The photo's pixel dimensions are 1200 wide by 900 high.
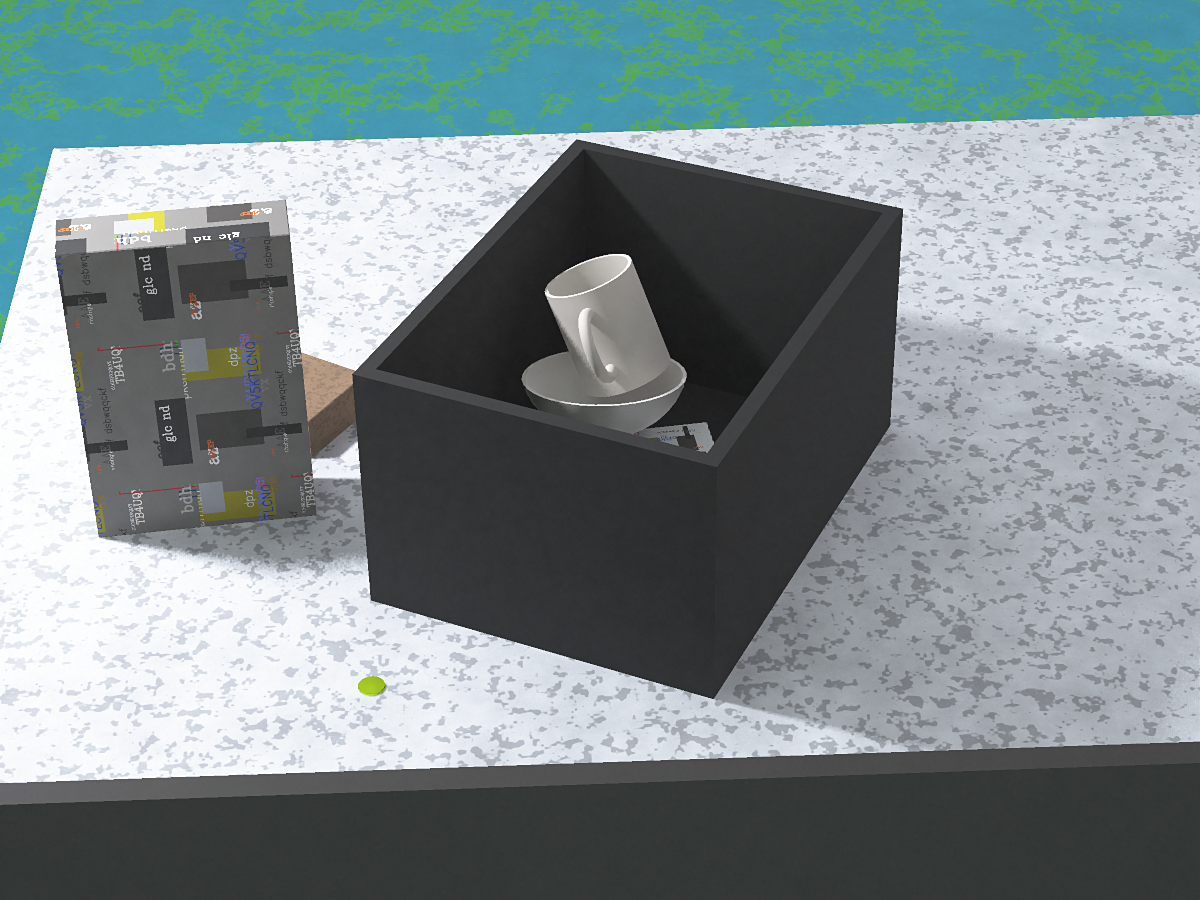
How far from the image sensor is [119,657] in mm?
2091

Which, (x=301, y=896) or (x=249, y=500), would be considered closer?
(x=301, y=896)

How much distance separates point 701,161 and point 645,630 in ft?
2.69

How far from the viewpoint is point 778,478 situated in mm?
2060

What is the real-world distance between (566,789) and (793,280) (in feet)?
2.40

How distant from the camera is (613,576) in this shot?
201.5cm

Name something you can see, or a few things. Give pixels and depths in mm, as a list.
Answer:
- box (187, 366): 2134 mm

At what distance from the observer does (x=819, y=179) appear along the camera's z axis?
2.69m

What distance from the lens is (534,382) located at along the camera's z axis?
7.283 feet

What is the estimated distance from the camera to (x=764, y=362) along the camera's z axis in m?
2.34

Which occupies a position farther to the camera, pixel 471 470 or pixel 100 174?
pixel 100 174

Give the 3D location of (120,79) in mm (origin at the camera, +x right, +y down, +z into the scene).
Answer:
(-769, -594, 4261)

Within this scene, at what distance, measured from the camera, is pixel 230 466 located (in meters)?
2.20

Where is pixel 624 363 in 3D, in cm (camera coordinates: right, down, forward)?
(2.0, -7.1, 217.5)

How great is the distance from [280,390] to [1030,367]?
0.69 meters

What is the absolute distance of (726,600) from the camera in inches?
79.15

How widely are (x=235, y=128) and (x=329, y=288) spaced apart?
5.430 feet

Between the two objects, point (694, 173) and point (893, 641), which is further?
point (694, 173)
